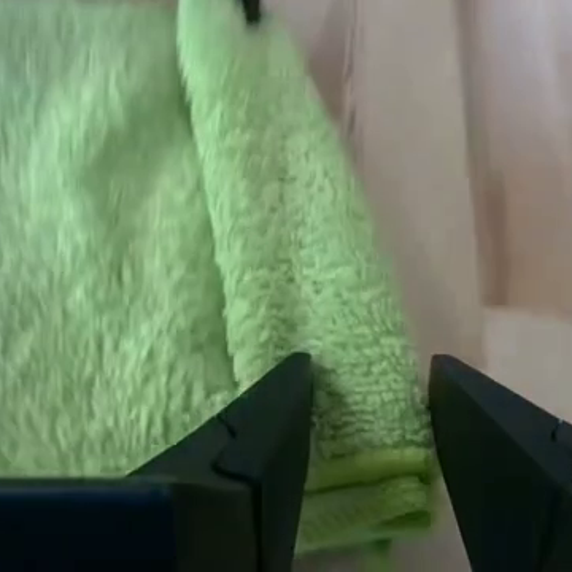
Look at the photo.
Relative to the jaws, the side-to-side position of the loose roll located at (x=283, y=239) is 2 centimetres left.
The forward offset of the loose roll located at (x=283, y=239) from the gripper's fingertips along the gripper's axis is 2 centimetres.
